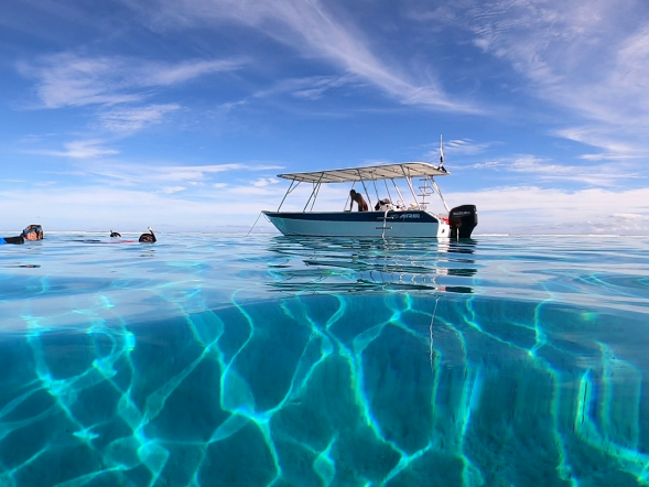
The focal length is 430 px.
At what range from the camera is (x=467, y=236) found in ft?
79.0

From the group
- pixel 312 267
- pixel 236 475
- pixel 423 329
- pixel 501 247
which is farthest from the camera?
pixel 501 247

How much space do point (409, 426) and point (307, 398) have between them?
0.68 m

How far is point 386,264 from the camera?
8170mm

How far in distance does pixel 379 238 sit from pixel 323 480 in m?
22.3

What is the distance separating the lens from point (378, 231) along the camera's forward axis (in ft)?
82.0

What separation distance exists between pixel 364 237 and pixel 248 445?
75.2 feet

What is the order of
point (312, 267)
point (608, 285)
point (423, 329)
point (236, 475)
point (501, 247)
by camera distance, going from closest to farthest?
point (236, 475) < point (423, 329) < point (608, 285) < point (312, 267) < point (501, 247)

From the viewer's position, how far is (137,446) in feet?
8.88

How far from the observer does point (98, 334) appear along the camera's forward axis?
3286 millimetres

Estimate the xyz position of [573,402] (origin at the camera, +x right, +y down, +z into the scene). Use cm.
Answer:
(157, 100, 274)

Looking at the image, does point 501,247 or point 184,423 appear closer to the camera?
point 184,423

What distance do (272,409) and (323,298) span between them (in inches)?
57.1

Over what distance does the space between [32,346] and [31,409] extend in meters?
0.48

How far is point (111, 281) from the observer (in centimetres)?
572

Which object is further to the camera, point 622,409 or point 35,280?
point 35,280

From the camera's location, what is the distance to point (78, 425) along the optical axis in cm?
276

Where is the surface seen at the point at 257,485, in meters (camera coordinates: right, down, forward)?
(-0.39, 1.41, 2.58)

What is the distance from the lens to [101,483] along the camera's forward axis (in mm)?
2571

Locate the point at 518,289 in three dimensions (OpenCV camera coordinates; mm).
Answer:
(2216, 522, 4933)

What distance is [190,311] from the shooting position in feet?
12.6

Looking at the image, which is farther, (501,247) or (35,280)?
(501,247)

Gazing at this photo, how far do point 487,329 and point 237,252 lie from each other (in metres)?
9.27
